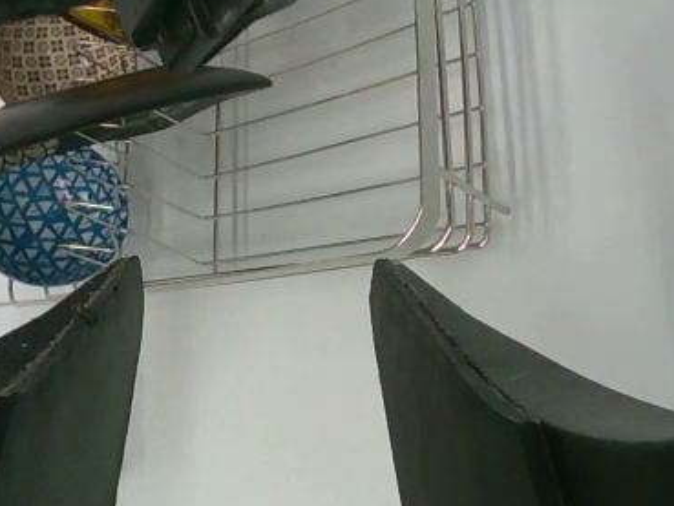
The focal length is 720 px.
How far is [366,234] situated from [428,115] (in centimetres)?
14.8

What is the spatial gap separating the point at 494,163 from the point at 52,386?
12.78 inches

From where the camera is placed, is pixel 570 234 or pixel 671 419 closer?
pixel 671 419

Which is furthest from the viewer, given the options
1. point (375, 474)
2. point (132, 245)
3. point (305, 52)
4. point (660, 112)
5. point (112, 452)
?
point (132, 245)

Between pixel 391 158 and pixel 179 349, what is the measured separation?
0.212m

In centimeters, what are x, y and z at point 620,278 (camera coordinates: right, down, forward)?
(12.6, 1.1, 34.0)

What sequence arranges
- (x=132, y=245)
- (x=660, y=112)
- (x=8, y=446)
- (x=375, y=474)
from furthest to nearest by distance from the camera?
(x=132, y=245), (x=375, y=474), (x=660, y=112), (x=8, y=446)

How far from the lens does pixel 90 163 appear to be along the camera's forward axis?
51.4 centimetres

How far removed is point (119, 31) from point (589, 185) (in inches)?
14.45

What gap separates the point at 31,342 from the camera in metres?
0.095

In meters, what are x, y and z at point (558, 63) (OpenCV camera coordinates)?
(0.110, -0.096, 0.365)

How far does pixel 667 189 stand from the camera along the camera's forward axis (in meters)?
0.331

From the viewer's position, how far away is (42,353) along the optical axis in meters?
0.091

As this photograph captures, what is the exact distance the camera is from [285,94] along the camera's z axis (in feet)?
1.558

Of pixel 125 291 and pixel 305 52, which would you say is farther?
pixel 305 52

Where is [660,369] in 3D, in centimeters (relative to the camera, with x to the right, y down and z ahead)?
(13.7, 4.9, 32.7)

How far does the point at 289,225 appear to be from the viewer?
0.461m

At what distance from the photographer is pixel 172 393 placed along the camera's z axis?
51.1 centimetres

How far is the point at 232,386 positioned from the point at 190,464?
0.219 feet

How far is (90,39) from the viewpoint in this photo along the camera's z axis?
546 mm

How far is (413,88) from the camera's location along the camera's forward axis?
0.414 metres

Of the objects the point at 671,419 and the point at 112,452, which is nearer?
the point at 671,419

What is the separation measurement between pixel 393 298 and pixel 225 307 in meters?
0.375
